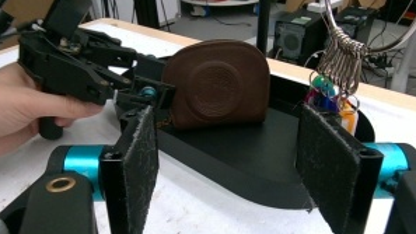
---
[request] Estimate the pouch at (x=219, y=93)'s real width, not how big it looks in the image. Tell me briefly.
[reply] 9.2 centimeters, roughly.
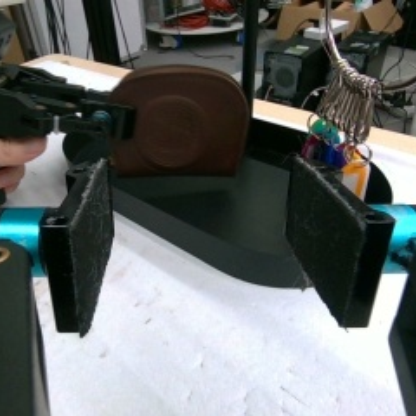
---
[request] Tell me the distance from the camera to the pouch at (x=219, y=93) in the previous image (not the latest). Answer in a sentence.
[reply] I'd estimate 29.4 centimeters.
